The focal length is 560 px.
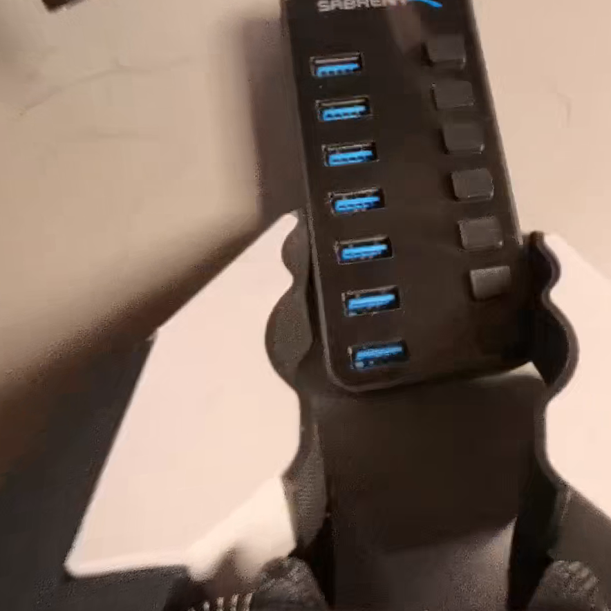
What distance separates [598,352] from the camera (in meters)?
0.084

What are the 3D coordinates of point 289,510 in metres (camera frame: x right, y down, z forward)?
(0.000, 0.026, 0.074)

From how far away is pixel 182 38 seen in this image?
0.173 metres

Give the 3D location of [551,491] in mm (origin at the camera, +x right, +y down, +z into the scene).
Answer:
(32, 24, 67)

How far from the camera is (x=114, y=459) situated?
81mm

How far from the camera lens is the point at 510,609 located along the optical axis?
0.130 m

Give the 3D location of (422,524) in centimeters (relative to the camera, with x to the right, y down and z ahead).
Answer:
(3.1, 5.5, 13.8)

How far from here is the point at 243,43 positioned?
0.558ft

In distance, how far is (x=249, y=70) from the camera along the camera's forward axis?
0.168 m

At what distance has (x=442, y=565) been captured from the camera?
0.442 feet

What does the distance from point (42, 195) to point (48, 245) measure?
14mm

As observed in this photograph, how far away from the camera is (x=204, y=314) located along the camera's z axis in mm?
105

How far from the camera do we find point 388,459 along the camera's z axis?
14.2cm
